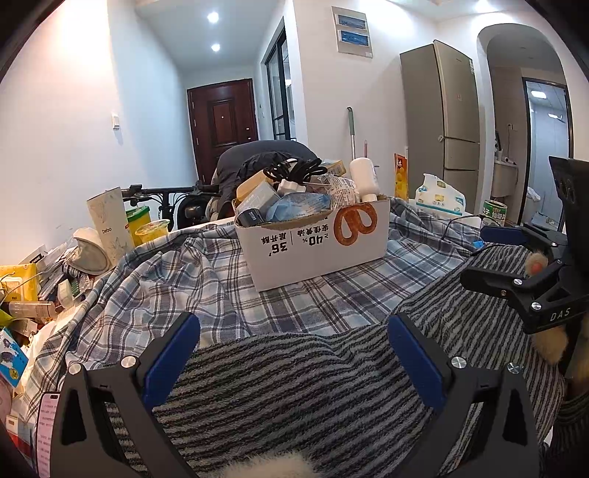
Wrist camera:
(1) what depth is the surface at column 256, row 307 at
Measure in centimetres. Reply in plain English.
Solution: The camera is separated from the surface at column 256, row 307 by 27.1cm.
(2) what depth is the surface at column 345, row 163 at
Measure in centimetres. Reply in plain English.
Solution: The camera is separated from the surface at column 345, row 163 by 164.5cm.
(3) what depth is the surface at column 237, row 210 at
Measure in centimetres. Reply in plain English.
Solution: The camera is separated from the surface at column 237, row 210 by 30.7cm.
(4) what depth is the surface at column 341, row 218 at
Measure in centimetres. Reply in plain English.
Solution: The camera is separated from the surface at column 341, row 218 by 28.5cm.
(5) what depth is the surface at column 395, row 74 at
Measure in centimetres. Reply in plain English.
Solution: The camera is separated from the surface at column 395, row 74 by 137.8cm.
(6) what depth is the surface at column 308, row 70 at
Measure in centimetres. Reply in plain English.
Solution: The camera is separated from the surface at column 308, row 70 by 126.4cm.
